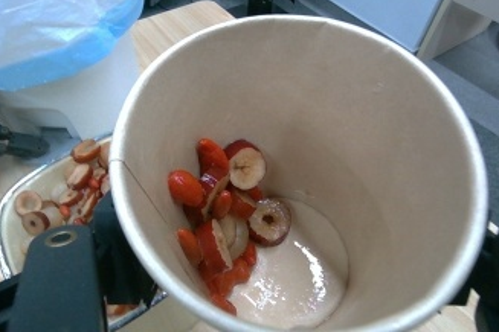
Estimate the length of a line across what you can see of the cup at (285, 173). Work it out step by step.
Real span: about 7.8 cm
Edges: (110, 173), (486, 173)
Span in pixels = 486 - 110 = 376 px
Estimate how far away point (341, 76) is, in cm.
10.7
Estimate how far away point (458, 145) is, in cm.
7.5
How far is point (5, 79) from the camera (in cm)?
29.5
